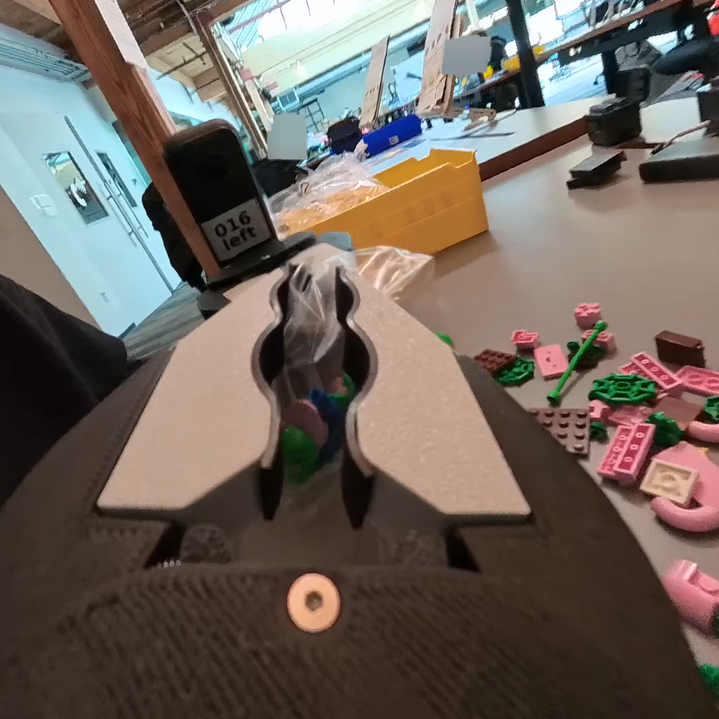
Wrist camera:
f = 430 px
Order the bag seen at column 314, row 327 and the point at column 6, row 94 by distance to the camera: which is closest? The bag seen at column 314, row 327 is closer.
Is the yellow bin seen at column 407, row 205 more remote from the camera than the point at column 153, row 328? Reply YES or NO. NO
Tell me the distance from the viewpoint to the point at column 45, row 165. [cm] The point at column 45, row 165 sits about 373.3 centimetres away.
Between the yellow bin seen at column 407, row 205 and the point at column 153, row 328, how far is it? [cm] Straight line: 422.8 centimetres.
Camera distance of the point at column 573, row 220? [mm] I'd estimate 477 millimetres.
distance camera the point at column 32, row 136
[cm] It's 360.5 centimetres away.
